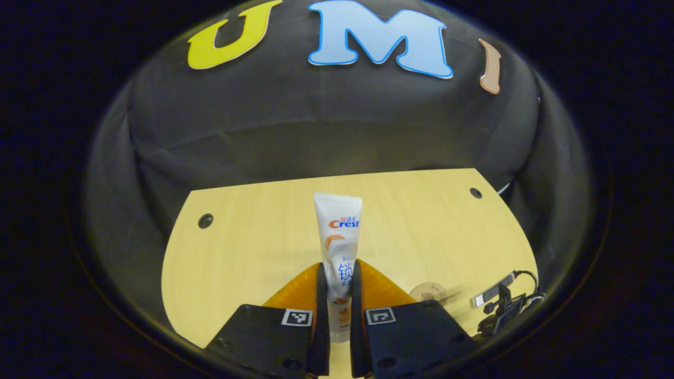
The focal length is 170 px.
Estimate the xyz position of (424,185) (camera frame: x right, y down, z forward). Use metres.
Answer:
(0.290, -0.023, 0.501)

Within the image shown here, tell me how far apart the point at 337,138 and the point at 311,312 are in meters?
0.45

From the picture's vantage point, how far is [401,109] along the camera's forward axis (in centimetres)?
37.5

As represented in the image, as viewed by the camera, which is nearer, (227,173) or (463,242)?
(463,242)

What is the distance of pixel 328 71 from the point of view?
0.30 m

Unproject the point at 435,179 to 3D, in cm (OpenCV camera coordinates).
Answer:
(35.3, -4.8, 52.4)

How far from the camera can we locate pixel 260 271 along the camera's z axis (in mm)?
290

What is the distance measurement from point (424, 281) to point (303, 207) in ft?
1.19

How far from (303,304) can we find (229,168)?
1.865ft

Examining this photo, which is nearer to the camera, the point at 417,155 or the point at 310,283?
the point at 310,283

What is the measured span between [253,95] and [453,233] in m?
0.67

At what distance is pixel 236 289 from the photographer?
24.7 centimetres

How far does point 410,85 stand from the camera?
31.7 centimetres

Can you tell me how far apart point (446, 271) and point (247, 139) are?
661 mm

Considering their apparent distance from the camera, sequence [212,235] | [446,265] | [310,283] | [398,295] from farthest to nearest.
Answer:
[212,235] > [446,265] > [310,283] > [398,295]

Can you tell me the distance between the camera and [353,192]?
0.48 m

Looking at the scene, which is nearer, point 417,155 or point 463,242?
point 463,242

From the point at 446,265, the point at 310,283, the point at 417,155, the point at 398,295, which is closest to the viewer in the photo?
the point at 398,295

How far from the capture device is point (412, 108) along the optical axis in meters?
0.37

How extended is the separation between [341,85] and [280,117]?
0.18m

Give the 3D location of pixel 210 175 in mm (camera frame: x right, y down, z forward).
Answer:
(-483, -69, 500)

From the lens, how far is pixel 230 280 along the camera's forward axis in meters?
0.26

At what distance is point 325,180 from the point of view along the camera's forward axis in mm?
517
